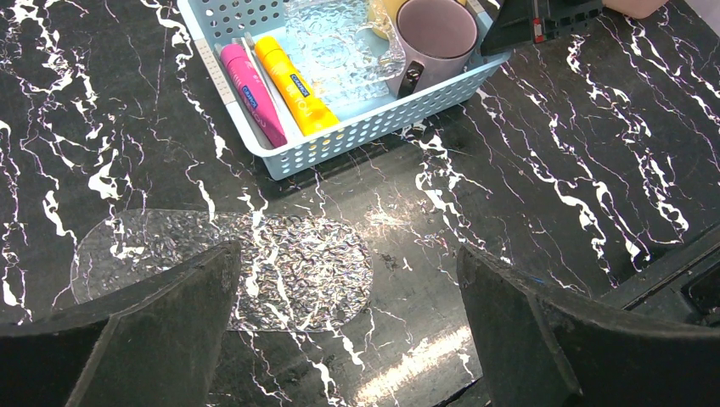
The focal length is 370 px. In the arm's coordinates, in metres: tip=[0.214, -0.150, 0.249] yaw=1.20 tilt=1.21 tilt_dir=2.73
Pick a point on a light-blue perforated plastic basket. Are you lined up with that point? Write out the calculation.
Light-blue perforated plastic basket: at (218, 19)
Where the gripper would land if lowered vertically: (325, 300)
Offset right in the picture ~ -0.130 m
Offset up in the picture ~ 0.297 m
Picture right, in the arm's axes = (cos(yaw), sin(yaw)) = (cos(1.20), sin(1.20)) = (0.362, 0.932)
Picture up, in the arm's axes = (-sin(yaw), cos(yaw)) = (-0.932, 0.362)
Move = offset right * picture right + offset up * picture up = -0.130 * (0.362, 0.932) + 0.297 * (-0.932, 0.362) = (-0.324, -0.014) m
New position = tip + move = (0.214, -0.150) + (-0.324, -0.014) = (-0.110, -0.164) m
Distance to move = sqrt((-0.324)**2 + (-0.014)**2) = 0.324 m
Lined up (within 0.02 m)? 0.324 >= 0.02, so no
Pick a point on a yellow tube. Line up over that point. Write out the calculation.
Yellow tube: at (313, 116)
Where the gripper would land if lowered vertically: (325, 300)
Offset right in the picture ~ -0.019 m
Offset up in the picture ~ 0.195 m
Picture right, in the arm's axes = (cos(yaw), sin(yaw)) = (cos(1.20), sin(1.20)) = (0.362, 0.932)
Picture up, in the arm's axes = (-sin(yaw), cos(yaw)) = (-0.932, 0.362)
Move = offset right * picture right + offset up * picture up = -0.019 * (0.362, 0.932) + 0.195 * (-0.932, 0.362) = (-0.189, 0.053) m
New position = tip + move = (0.214, -0.150) + (-0.189, 0.053) = (0.025, -0.097) m
Distance to move = sqrt((-0.189)**2 + 0.053**2) = 0.196 m
Lined up before moving (within 0.02 m)? 0.196 >= 0.02, so no
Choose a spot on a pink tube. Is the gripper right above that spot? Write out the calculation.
Pink tube: at (250, 88)
Where the gripper would land if lowered vertically: (325, 300)
Offset right in the picture ~ -0.090 m
Offset up in the picture ~ 0.223 m
Picture right, in the arm's axes = (cos(yaw), sin(yaw)) = (cos(1.20), sin(1.20)) = (0.362, 0.932)
Picture up, in the arm's axes = (-sin(yaw), cos(yaw)) = (-0.932, 0.362)
Move = offset right * picture right + offset up * picture up = -0.090 * (0.362, 0.932) + 0.223 * (-0.932, 0.362) = (-0.240, -0.003) m
New position = tip + move = (0.214, -0.150) + (-0.240, -0.003) = (-0.026, -0.153) m
Distance to move = sqrt((-0.240)**2 + (-0.003)**2) = 0.240 m
Lined up (within 0.02 m)? 0.240 >= 0.02, so no
